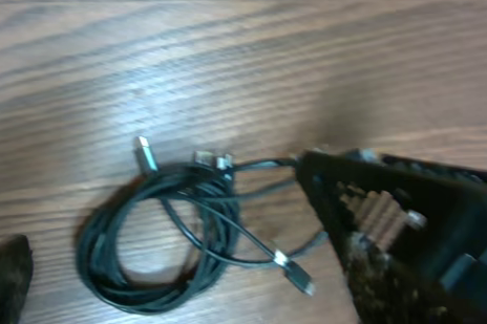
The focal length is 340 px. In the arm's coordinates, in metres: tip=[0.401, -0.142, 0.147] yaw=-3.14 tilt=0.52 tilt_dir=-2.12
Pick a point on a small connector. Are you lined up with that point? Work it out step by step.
Small connector: at (146, 159)
Going straight down, the gripper lands at: (131, 179)
Gap right in the image ~ 0.010 m
Gap up in the image ~ 0.015 m
Image right, in the arm's axes = (cos(yaw), sin(yaw)) = (cos(-3.14), sin(-3.14)) = (-1.000, -0.002)
Image up, in the arm's axes = (-sin(yaw), cos(yaw)) = (0.002, -1.000)
Move = gap right * image right + gap up * image up = 0.010 * (-1.000, -0.002) + 0.015 * (0.002, -1.000) = (-0.010, -0.015) m
Goal = tip + move = (0.401, -0.142) + (-0.010, -0.015) = (0.391, -0.157) m
Length of the move = sqrt((-0.010)**2 + (-0.015)**2) = 0.018 m
Lined up (within 0.02 m)? 0.018 < 0.02, so yes
